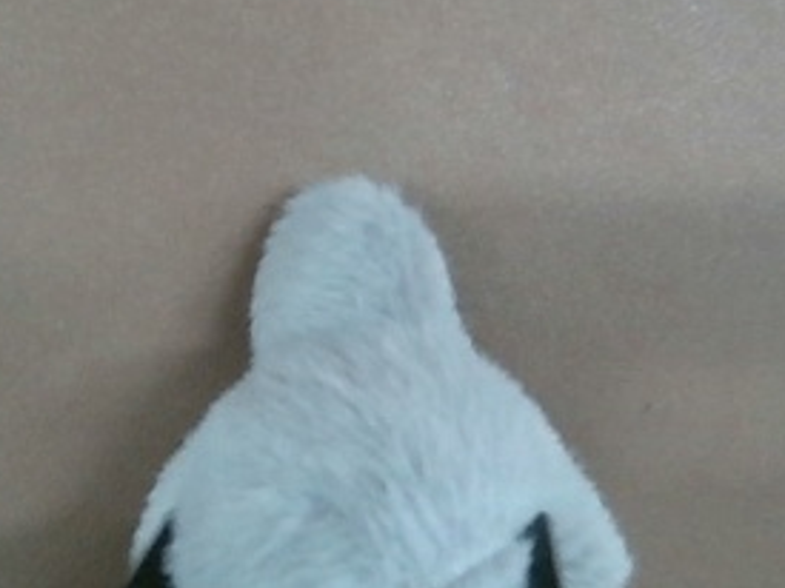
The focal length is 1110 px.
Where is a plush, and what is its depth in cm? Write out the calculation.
Position in the image: (352, 498)
Endpoints: (144, 511), (629, 564)
Span in the image = sqrt((629 - 144)^2 + (564 - 511)^2) = 488 px
Real span ≈ 6.5 cm
Depth = focal length * real span / span in the image = 1110 * 6.5 / 488 = 14.8 cm
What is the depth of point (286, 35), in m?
0.181
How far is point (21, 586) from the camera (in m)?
0.172
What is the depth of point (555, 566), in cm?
14.0
